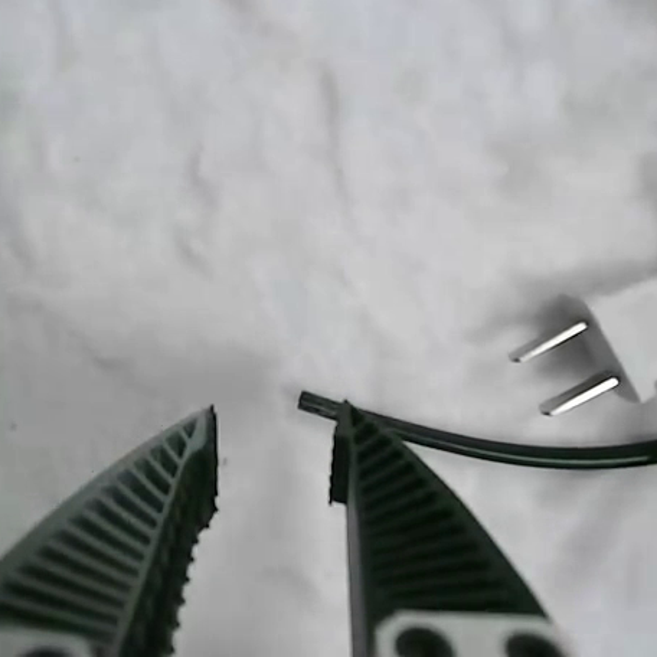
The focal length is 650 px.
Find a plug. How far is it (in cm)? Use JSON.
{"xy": [640, 329], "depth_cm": 10.8}
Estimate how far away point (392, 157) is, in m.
0.122
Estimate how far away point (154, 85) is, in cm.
12.5
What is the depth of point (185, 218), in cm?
12.9
